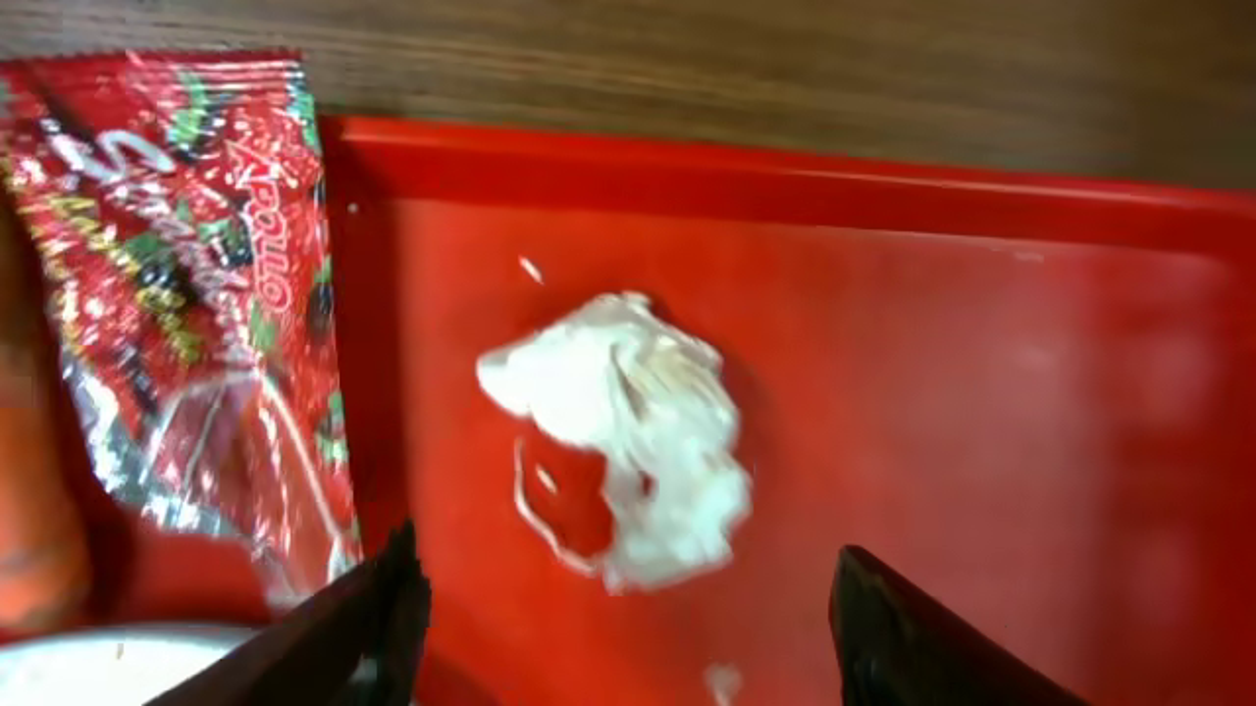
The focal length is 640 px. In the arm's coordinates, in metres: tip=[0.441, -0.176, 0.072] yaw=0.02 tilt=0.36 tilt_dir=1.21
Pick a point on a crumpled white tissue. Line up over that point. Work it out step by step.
Crumpled white tissue: at (628, 432)
Going straight down, the gripper lands at: (592, 463)
Error right in the picture ≈ 0.008 m
Error up in the picture ≈ 0.009 m
Picture right, in the arm's axes = (cos(yaw), sin(yaw)) = (cos(0.02), sin(0.02)) = (1.000, 0.020)
Picture up, in the arm's axes = (-sin(yaw), cos(yaw)) = (-0.020, 1.000)
Move = error right × picture right + error up × picture up = 0.008 × (1.000, 0.020) + 0.009 × (-0.020, 1.000) = (0.008, 0.009) m
Goal = tip + move = (0.441, -0.176) + (0.008, 0.009) = (0.449, -0.167) m
Distance to move = √(0.008² + 0.009²) = 0.012 m
Lined up before moving (within 0.02 m)? 0.012 < 0.02, so yes
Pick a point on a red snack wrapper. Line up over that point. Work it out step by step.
Red snack wrapper: at (187, 295)
Going straight down, the gripper lands at: (592, 463)
Error right in the picture ≈ -0.085 m
Error up in the picture ≈ 0.041 m
Picture right, in the arm's axes = (cos(yaw), sin(yaw)) = (cos(0.02), sin(0.02)) = (1.000, 0.020)
Picture up, in the arm's axes = (-sin(yaw), cos(yaw)) = (-0.020, 1.000)
Move = error right × picture right + error up × picture up = -0.085 × (1.000, 0.020) + 0.041 × (-0.020, 1.000) = (-0.086, 0.039) m
Goal = tip + move = (0.441, -0.176) + (-0.086, 0.039) = (0.355, -0.137) m
Distance to move = √((-0.086)² + 0.039²) = 0.094 m
Lined up before moving (within 0.02 m)? 0.094 ≥ 0.02, so no
